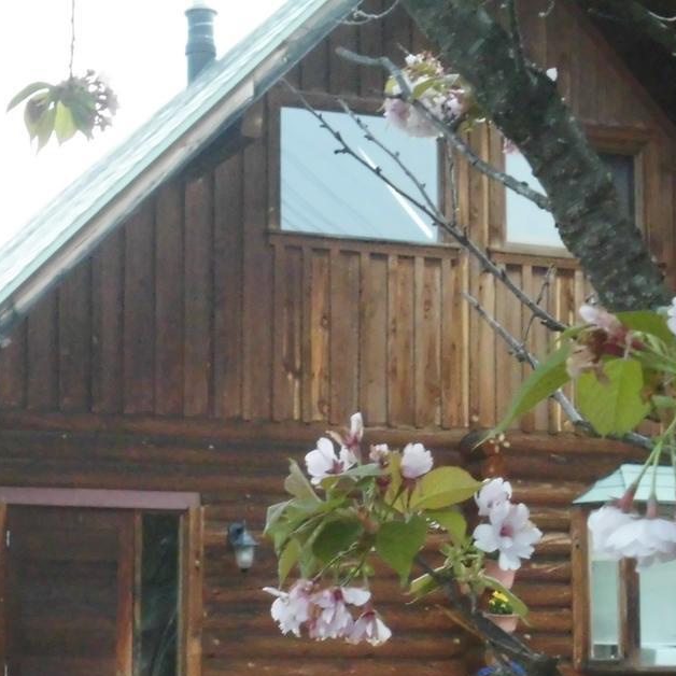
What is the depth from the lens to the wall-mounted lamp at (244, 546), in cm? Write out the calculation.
Edges: (234, 522), (249, 570)
Actual span across the view ≈ 30.1 cm
Apparent span = √((249 − 234)² + (570 − 522)²) = 50 px
Focal length ≈ 1760 px
Distance = focal length × actual span ÷ apparent span = 1760 × 30.1 ÷ 50 = 1059.5 cm
